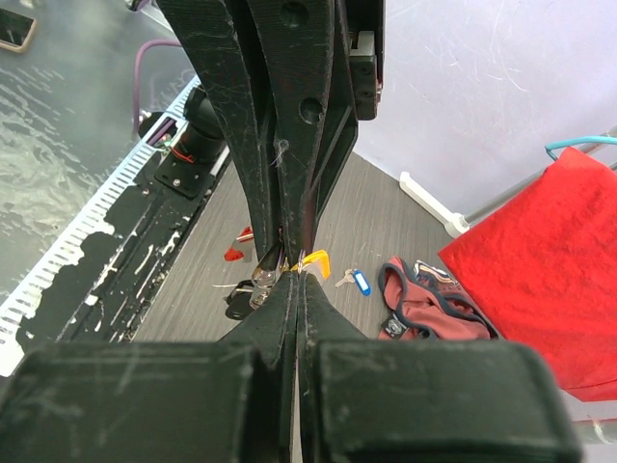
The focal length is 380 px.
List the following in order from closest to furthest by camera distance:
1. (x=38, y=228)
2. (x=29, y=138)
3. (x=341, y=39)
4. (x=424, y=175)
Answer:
(x=341, y=39), (x=38, y=228), (x=29, y=138), (x=424, y=175)

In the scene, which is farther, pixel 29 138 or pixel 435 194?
pixel 435 194

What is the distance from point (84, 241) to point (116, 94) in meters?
0.278

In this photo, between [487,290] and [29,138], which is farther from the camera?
[487,290]

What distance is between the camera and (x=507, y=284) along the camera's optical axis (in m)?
0.563

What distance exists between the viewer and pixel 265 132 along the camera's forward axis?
5.51 inches

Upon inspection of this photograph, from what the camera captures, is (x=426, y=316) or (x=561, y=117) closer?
(x=426, y=316)

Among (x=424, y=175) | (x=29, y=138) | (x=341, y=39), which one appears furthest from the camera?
(x=424, y=175)

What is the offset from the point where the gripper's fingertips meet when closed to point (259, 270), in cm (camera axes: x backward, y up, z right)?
(-2.3, 0.2, -1.8)

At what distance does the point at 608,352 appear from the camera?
1.639 feet

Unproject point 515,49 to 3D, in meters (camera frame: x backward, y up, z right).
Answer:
(-0.695, 0.345, 0.393)

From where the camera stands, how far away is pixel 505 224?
53.5 cm

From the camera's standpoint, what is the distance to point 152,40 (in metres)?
0.713

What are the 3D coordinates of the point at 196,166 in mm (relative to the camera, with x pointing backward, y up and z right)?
(-621, 114, -176)

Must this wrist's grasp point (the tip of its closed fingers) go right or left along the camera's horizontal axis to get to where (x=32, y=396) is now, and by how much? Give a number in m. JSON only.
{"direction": "left", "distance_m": 0.021}

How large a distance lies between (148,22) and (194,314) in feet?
1.961

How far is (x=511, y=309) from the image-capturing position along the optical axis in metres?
0.565

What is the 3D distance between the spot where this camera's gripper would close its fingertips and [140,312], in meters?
0.394

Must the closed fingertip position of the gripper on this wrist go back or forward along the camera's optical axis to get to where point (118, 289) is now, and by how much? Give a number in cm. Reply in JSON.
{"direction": "forward", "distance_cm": 32.6}

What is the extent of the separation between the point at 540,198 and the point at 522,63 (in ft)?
1.204

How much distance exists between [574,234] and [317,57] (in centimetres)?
51.4

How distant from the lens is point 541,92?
2.421 ft

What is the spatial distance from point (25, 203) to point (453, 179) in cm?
86.7

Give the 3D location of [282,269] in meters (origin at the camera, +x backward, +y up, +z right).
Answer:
(-0.173, -0.015, -0.009)

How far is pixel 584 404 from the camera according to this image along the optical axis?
0.665m

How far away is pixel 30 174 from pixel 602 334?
0.779 meters

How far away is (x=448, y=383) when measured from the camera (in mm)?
32
